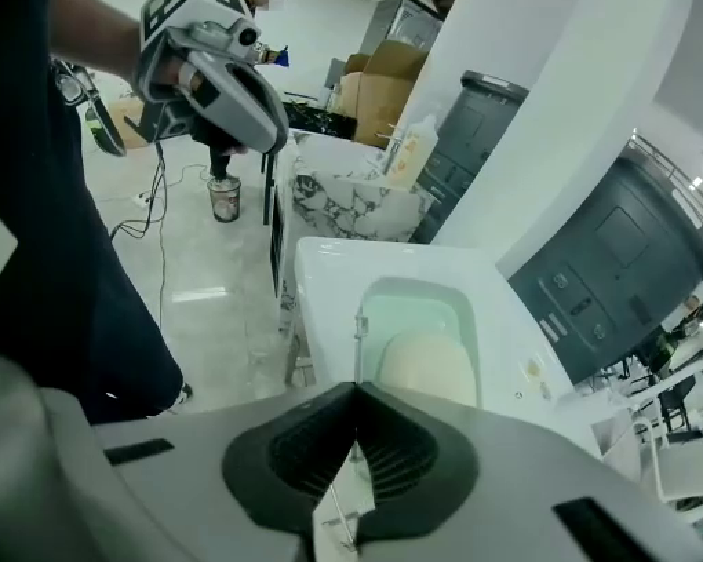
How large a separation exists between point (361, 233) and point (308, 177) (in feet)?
0.864

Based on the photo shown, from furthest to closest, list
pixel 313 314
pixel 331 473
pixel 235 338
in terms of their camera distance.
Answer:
pixel 235 338 > pixel 313 314 > pixel 331 473

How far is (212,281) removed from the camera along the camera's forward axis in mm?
1022

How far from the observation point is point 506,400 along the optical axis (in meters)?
0.274

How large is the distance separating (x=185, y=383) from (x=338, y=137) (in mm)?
1484

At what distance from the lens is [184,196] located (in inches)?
52.73

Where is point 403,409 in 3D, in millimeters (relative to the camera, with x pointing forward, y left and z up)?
(76, -21, -53)

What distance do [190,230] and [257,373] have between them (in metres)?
1.035

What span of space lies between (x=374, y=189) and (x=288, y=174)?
0.239 m

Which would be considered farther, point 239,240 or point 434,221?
point 239,240

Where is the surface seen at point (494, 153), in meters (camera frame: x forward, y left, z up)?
(0.424, -0.369, 0.336)

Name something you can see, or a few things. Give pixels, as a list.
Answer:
- clear greenish soap dish [419,316]
- cream soap bar [428,368]

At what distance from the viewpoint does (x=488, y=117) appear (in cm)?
64.3

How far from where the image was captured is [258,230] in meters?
1.345

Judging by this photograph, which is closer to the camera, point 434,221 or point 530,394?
point 530,394

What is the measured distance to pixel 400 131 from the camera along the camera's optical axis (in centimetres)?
102.8

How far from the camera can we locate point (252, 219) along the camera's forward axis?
55.07 inches

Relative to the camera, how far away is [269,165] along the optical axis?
1117 millimetres
